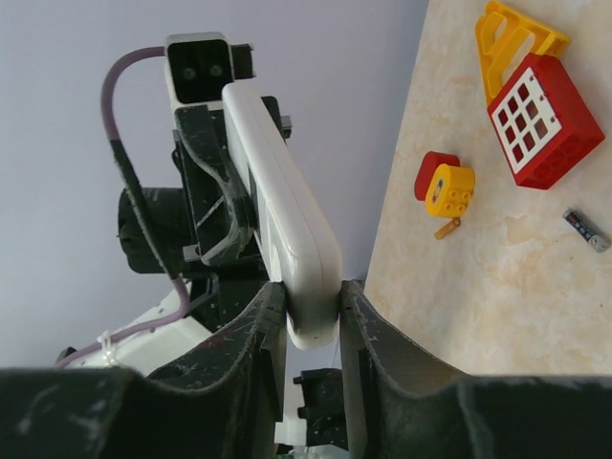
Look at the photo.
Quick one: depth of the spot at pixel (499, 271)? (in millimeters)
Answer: 399 mm
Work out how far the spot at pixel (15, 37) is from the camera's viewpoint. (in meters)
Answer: 0.590 m
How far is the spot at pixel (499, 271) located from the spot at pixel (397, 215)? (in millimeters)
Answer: 256 mm
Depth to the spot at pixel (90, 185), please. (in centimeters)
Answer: 67.5 cm
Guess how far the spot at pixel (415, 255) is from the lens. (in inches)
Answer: 22.6 in
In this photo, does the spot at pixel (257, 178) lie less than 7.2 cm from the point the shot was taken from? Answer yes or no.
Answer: no
